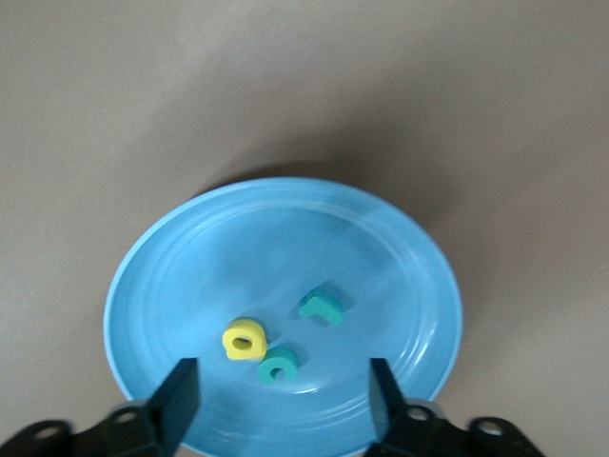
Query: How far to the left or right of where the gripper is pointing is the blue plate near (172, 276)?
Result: 6.3 centimeters to the left
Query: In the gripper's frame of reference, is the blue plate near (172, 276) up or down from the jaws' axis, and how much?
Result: 3.5 centimeters up
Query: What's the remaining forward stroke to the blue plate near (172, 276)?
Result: approx. 3.9 centimeters
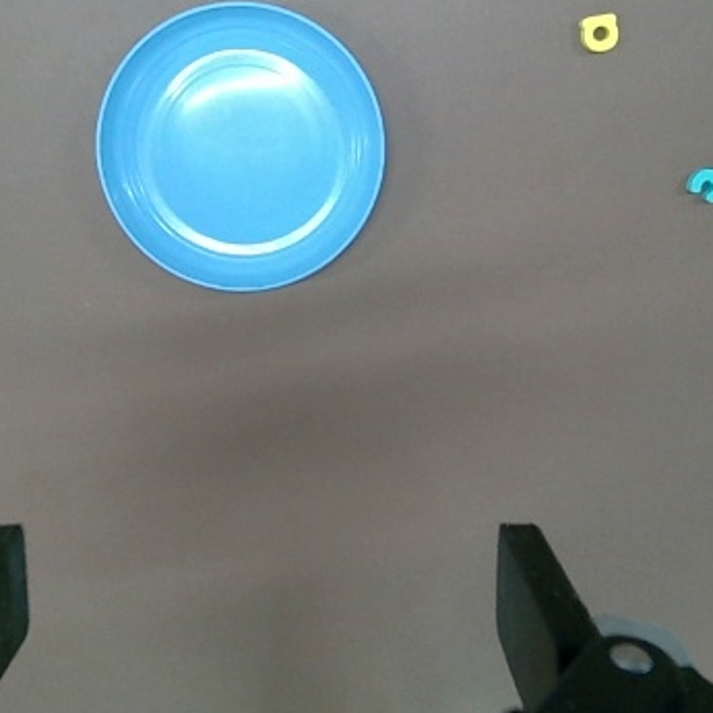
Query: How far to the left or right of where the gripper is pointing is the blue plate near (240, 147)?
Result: 4.2 centimeters to the left
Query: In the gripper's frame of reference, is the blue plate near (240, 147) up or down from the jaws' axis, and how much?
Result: 9.0 centimeters up
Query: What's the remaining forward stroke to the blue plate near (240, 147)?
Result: approx. 40.9 centimeters
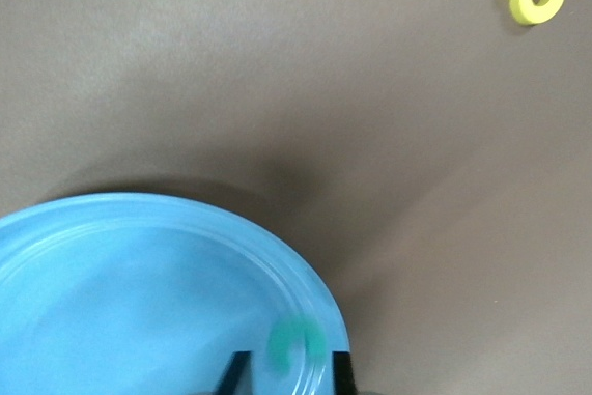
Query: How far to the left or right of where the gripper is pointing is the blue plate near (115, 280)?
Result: 8.2 centimeters to the left
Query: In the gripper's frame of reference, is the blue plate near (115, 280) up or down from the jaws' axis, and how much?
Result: 3.4 centimeters up
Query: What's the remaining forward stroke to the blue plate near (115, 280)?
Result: approx. 2.2 centimeters
